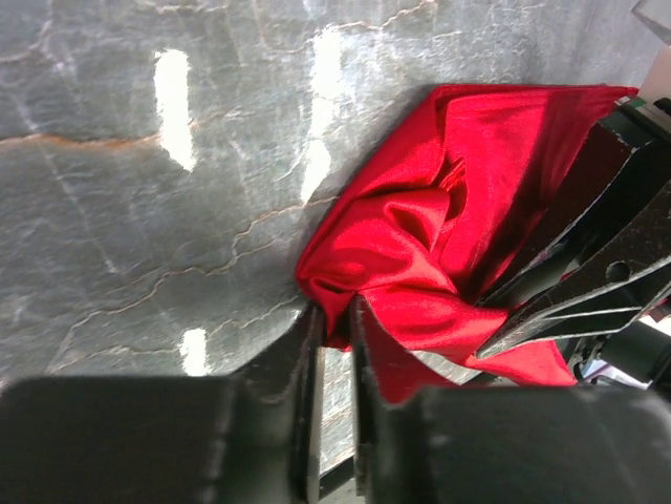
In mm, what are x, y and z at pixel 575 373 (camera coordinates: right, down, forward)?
(267, 136, 465)

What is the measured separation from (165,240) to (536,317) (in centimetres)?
16.7

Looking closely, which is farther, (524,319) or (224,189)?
(524,319)

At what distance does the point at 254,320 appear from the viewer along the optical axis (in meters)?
0.14

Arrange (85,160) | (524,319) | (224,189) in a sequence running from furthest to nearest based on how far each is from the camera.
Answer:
(524,319) → (224,189) → (85,160)

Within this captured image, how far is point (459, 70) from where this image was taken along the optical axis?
0.15 meters

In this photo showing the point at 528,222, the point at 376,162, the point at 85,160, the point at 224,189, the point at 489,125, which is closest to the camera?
the point at 85,160

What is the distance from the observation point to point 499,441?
33mm

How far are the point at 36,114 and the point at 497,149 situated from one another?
165mm

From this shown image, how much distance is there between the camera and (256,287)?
135 mm

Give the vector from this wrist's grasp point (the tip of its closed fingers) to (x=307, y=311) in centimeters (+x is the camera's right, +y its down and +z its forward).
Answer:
(-0.9, 0.0, -1.4)

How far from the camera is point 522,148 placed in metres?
0.19

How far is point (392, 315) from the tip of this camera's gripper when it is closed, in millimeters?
24

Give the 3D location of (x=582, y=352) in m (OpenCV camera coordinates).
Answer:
(0.268, 0.109, 0.452)

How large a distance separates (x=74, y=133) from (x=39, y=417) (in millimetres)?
73

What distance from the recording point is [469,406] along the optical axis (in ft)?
0.13

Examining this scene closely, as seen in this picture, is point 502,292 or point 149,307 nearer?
point 149,307

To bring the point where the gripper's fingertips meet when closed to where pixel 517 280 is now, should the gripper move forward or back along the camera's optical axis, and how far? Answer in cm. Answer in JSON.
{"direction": "forward", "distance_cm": 5.1}

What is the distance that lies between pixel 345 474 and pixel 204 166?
0.689ft

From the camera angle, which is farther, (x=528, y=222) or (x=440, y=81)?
(x=528, y=222)

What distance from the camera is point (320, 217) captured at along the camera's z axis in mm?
139

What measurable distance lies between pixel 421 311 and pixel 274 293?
0.06 metres

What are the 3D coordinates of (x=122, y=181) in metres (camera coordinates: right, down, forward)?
(-0.051, -0.017, 0.095)

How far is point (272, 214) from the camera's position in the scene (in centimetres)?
12.6

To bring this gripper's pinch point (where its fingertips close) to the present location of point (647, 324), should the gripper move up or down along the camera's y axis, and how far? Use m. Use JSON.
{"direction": "down", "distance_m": 0.063}

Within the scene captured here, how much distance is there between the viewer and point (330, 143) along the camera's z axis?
128 mm

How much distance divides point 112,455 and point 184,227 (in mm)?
86
